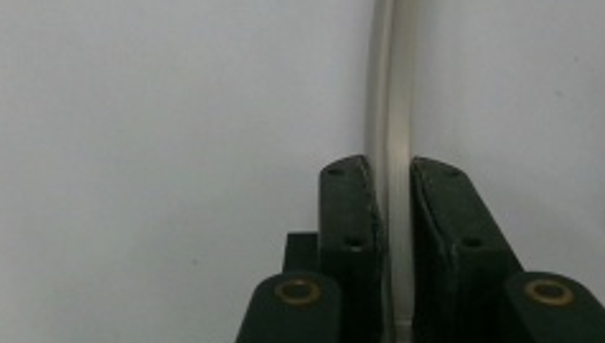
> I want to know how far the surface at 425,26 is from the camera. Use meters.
About 0.13 meters from the camera.
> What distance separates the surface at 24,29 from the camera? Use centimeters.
It's about 14 centimeters away.
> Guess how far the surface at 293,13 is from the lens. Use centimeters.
13 centimeters from the camera.
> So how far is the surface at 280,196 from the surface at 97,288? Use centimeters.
Looks like 4 centimeters.
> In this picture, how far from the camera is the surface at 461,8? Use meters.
Looks like 0.13 meters.
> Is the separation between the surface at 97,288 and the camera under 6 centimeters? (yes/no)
No.
